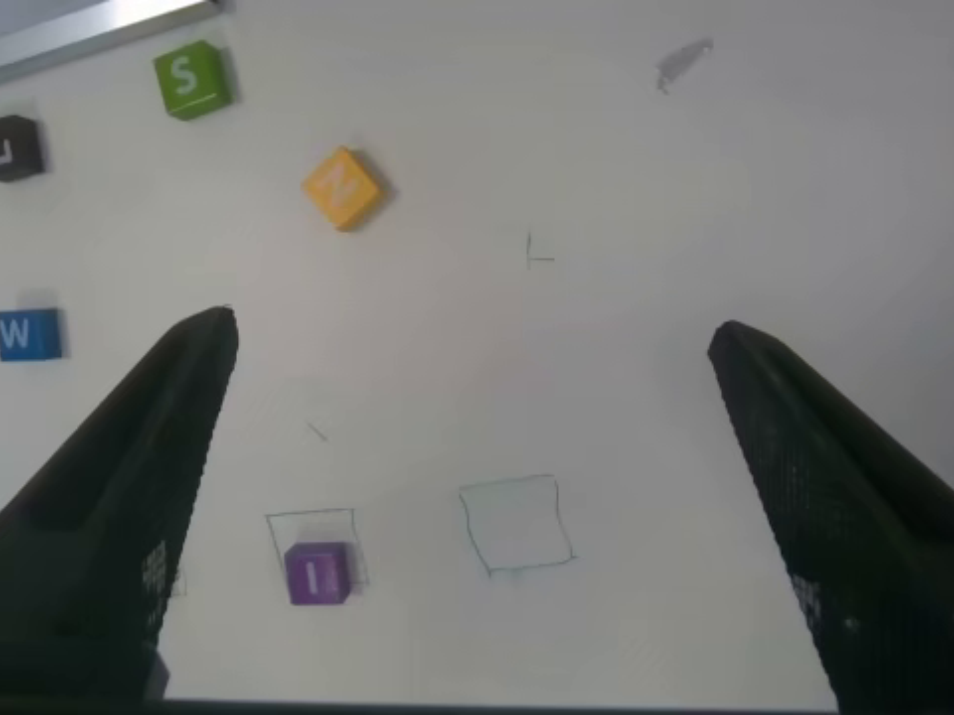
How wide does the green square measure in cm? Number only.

3.4

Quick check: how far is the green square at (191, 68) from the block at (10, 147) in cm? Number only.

11.6

